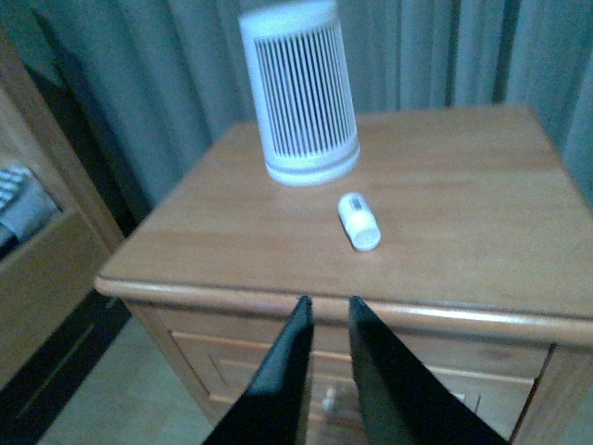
* **object width the medicine bottle:** 3.2 centimeters.
* **distance camera to the nightstand:** 39.7 centimeters.
* **nearer the camera, the medicine bottle or the tall white ribbed appliance:** The medicine bottle.
